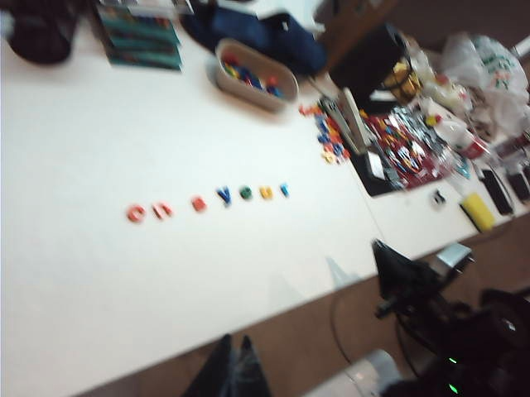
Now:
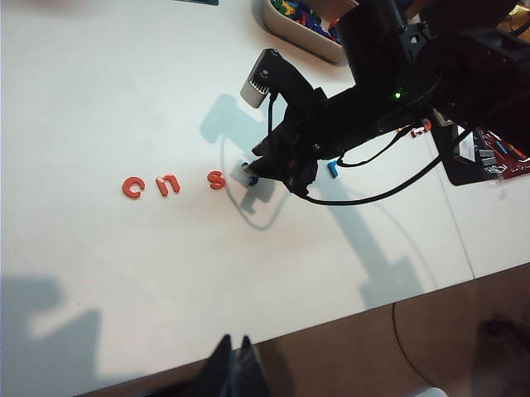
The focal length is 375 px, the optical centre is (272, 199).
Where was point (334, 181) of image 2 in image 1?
[286, 200]
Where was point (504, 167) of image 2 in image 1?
[406, 182]
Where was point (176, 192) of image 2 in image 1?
[170, 215]
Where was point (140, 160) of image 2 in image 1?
[138, 192]
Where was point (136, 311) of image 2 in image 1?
[152, 309]
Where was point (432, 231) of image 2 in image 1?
[362, 233]
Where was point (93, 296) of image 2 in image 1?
[118, 300]
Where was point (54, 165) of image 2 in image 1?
[72, 200]
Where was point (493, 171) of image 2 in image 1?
[398, 185]
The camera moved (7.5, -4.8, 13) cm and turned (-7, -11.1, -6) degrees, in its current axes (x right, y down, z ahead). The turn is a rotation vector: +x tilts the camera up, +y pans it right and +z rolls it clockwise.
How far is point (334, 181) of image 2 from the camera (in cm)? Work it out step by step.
Match in image 1: (286, 200)
Lens distortion: small
Corrected for the turn = (286, 200) rotated by (7, 11.1, 6) degrees = (363, 159)
Parallax in x = 363 − 334 = 29 px
Pixels from centre = 363 − 272 = 91 px
Depth = (focal length × move right − pixels from centre × move ahead) ÷ parallax = (375 × 7.5 − 91 × 13) ÷ 29 = (2812.5 − 1183) ÷ 29 = 1629.5 ÷ 29 = 56.2 cm
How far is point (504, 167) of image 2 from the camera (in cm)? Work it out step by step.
Match in image 1: (406, 182)
Lens distortion: small
Corrected for the turn = (406, 182) rotated by (7, 11.1, 6) degrees = (501, 151)
Parallax in y = 151 − 167 = -16 px
Pixels from centre = 151 − 199 = -48 px
Depth = (focal length × move down − pixels from centre × move ahead) ÷ parallax = (375 × (-4.8) − (-48) × 13) ÷ (-16) = (-1800 − (-624)) ÷ (-16) = -1176 ÷ (-16) = 73.5 cm
